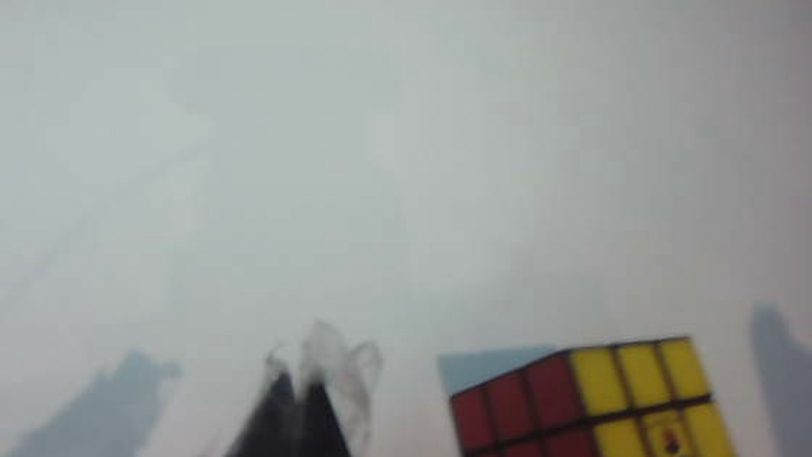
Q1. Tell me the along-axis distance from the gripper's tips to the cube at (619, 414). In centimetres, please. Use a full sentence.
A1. Looking down the gripper's axis, the fingertips are behind the cube at (619, 414) by 5.9 centimetres.

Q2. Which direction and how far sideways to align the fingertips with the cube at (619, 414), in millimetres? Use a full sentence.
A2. Laterally, the cube at (619, 414) lies away from the gripper tips by 80 millimetres to the right.

